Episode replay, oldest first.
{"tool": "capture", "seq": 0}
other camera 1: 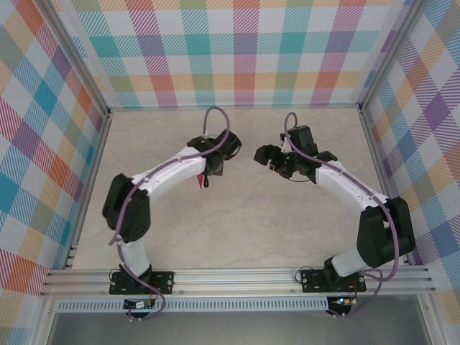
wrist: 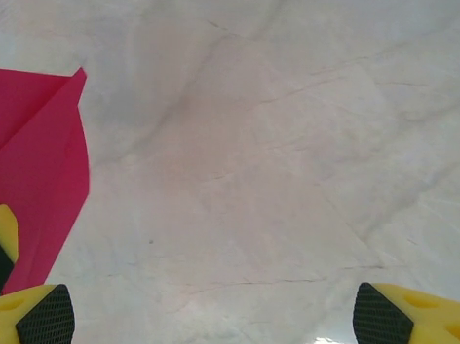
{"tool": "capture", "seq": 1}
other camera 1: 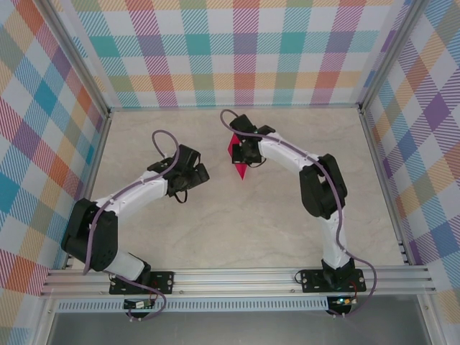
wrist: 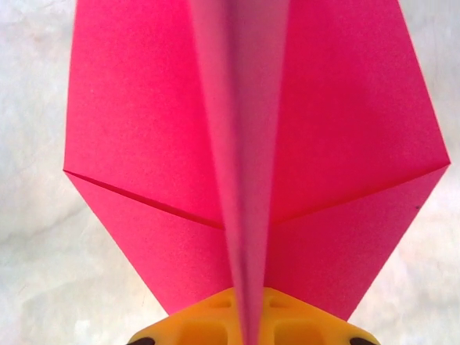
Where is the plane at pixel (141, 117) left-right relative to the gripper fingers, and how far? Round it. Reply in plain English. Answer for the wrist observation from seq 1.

Laterally, the plane at pixel (141, 117) lies away from the gripper tips by 0.04 m left.

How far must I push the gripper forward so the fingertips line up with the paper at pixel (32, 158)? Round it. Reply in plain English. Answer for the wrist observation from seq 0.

The paper at pixel (32, 158) lies ahead of the gripper tips, along the gripper axis, by 0.17 m.

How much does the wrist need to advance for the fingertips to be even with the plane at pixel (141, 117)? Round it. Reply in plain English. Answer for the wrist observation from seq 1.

The gripper's remaining advance to be level with the plane at pixel (141, 117) is 0.06 m.

